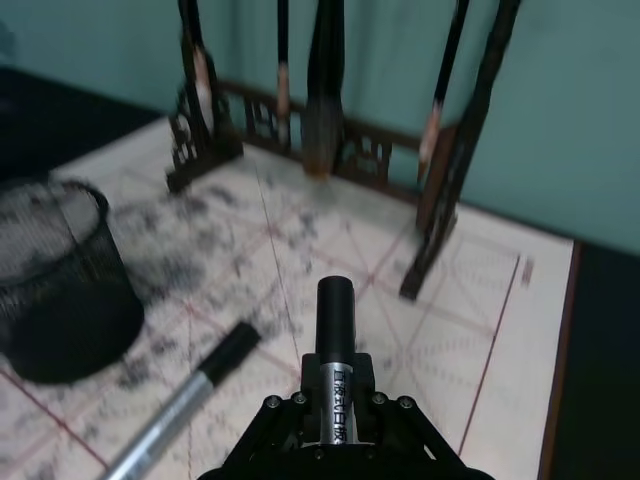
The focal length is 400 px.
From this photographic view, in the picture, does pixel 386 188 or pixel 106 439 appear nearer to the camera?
pixel 106 439

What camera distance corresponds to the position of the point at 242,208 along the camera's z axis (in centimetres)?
38.2

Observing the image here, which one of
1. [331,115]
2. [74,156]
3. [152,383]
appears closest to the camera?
[152,383]

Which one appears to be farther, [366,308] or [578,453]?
[366,308]

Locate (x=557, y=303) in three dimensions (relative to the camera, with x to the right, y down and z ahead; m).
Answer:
(0.186, 0.049, 0.303)

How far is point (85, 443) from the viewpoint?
0.217 metres

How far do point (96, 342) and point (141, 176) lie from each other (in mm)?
231

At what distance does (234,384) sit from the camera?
0.247 m

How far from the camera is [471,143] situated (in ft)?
0.843

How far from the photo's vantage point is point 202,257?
330 millimetres

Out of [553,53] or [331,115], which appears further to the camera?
[553,53]

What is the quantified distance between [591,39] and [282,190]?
28.6cm

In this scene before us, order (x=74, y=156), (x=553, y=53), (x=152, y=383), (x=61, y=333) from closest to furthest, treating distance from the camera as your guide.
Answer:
(x=61, y=333) → (x=152, y=383) → (x=553, y=53) → (x=74, y=156)

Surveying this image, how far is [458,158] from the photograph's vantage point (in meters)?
0.262

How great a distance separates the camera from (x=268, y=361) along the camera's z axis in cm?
26.0

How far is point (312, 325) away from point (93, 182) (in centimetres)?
29.0

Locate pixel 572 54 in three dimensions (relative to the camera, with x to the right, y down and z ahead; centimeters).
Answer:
(20.1, -14.7, 30.8)

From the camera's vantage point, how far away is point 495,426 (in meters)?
0.231

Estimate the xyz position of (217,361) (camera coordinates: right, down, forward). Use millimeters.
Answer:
(-61, 74, 241)

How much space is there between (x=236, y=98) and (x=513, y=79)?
0.267 metres

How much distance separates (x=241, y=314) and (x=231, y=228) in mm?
100

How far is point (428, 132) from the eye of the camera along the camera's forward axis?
26.1 centimetres

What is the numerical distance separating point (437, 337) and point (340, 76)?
7.65 inches
